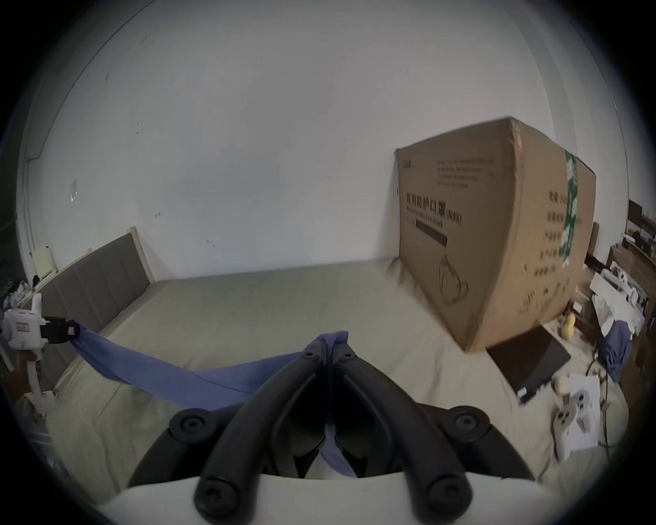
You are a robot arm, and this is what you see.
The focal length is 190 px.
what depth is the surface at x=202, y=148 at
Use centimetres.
That's 67.3 centimetres.
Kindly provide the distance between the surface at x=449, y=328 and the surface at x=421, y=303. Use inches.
Roughly 5.3 inches in a straight line.
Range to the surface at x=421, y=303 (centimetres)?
55.6 centimetres from the camera.
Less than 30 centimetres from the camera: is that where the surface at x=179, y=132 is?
no
